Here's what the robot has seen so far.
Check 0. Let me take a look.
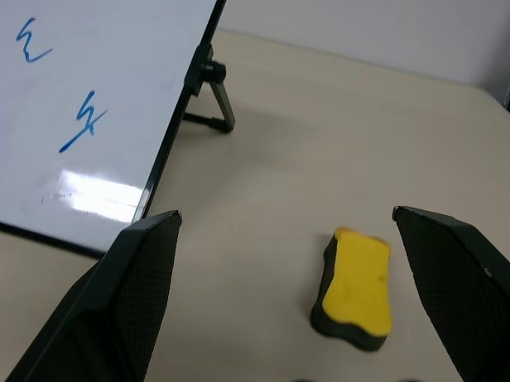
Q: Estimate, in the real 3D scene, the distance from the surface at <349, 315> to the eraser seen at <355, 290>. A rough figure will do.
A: Around 2 cm.
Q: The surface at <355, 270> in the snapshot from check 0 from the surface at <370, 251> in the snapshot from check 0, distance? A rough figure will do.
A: Around 2 cm.
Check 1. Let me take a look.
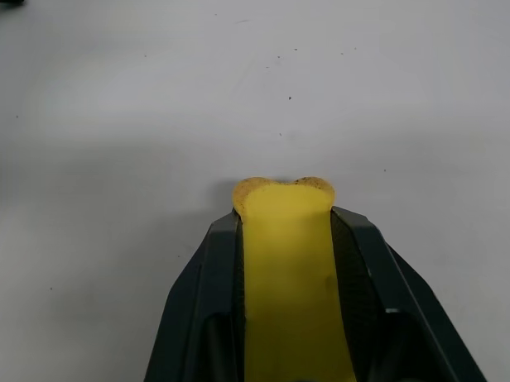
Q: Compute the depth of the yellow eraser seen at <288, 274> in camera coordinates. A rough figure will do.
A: Around 9 cm.
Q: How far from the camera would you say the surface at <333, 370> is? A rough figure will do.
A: Around 8 cm.
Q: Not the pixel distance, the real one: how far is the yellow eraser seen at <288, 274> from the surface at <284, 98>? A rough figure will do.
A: Around 8 cm.
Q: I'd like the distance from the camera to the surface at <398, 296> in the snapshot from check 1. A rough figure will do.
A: Around 6 cm.
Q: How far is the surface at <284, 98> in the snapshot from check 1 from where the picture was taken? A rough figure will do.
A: Around 13 cm.
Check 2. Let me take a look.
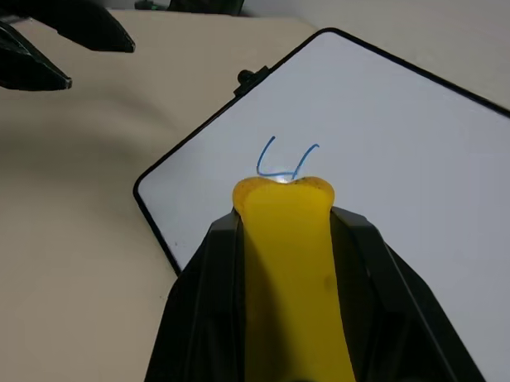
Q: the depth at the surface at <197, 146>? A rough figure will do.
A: Around 28 cm.
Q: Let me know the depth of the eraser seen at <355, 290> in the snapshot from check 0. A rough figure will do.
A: Around 20 cm.
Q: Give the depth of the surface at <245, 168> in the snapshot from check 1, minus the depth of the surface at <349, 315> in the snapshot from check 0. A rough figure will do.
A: -7 cm.
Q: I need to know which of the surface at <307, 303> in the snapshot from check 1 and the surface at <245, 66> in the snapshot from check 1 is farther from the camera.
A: The surface at <245, 66> in the snapshot from check 1.
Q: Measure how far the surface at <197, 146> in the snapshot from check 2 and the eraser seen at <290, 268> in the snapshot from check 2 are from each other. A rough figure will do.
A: Around 21 cm.
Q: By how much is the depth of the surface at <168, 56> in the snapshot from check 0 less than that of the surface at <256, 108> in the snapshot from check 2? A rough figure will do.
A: 6 cm.
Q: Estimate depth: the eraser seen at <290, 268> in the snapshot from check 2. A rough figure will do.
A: Around 9 cm.
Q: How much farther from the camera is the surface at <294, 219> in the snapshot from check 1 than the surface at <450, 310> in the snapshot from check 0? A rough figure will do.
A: 2 cm.
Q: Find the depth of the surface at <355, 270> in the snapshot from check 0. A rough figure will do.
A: Around 21 cm.
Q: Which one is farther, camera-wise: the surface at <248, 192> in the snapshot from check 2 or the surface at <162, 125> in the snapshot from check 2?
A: The surface at <162, 125> in the snapshot from check 2.
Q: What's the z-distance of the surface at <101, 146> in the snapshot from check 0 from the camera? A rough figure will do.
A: Around 20 cm.
